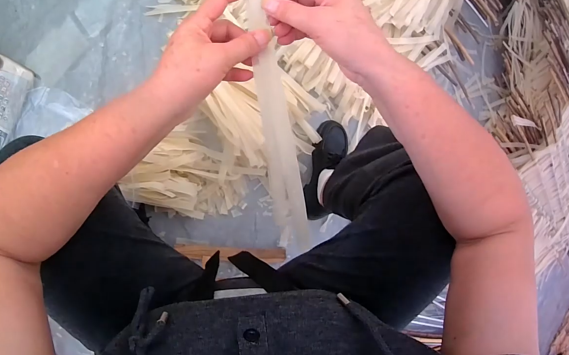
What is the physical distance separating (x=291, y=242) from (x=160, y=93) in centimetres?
61.3

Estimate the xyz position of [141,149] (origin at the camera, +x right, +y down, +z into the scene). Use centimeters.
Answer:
(-11.5, -2.1, 22.5)

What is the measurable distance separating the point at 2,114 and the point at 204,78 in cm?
68.8

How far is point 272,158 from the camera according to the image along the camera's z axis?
1.005ft

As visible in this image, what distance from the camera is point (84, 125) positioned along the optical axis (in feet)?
0.64

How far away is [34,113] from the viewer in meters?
0.49

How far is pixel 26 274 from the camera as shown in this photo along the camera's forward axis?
0.17m

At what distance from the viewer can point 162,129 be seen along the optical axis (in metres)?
0.23

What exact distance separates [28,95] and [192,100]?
56.4 centimetres

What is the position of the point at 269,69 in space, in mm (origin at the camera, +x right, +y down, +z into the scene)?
(-13, -105, 280)

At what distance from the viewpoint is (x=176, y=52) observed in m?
0.21

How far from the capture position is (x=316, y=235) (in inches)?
31.03

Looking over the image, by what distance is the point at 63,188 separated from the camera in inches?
7.03

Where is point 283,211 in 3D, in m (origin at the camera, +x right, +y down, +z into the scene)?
(-0.001, 0.039, 0.340)

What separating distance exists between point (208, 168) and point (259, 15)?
17.86 inches

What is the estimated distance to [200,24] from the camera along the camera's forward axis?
22.7cm
